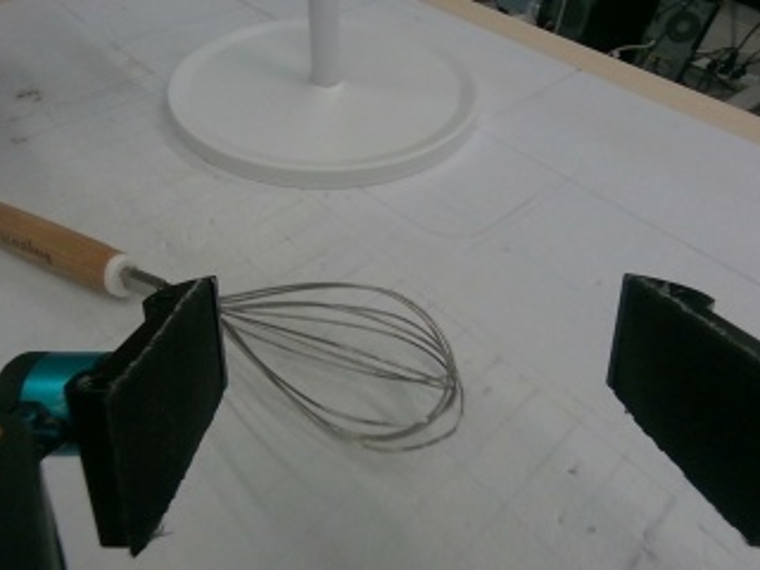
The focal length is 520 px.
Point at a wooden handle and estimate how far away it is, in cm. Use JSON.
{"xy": [58, 248], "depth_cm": 22.9}
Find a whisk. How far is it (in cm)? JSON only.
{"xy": [340, 340], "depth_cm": 22.2}
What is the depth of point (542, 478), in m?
0.185
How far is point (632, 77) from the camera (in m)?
0.397
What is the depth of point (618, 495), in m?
0.182
